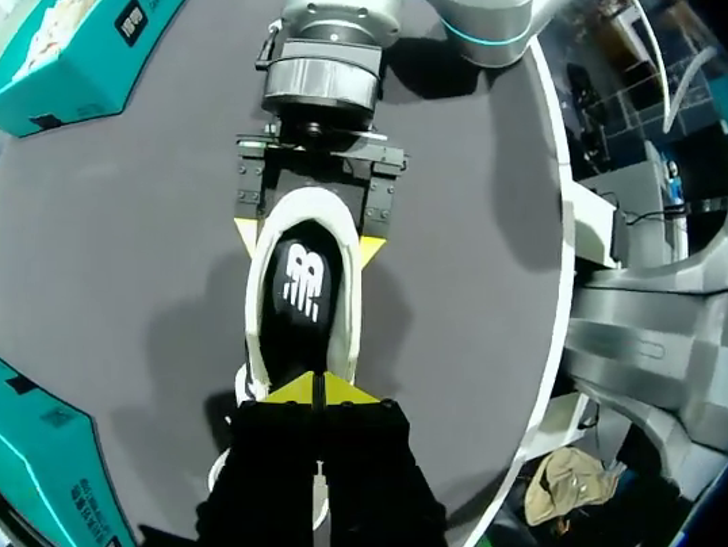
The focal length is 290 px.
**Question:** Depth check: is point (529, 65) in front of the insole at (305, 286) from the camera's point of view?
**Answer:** no

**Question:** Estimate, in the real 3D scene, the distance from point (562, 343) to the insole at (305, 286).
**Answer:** 39.5cm

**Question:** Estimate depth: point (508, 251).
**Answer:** 31.9cm

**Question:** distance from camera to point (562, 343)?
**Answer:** 35.9cm

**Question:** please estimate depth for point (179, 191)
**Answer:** 24.0cm

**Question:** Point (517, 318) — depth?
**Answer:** 32.4cm

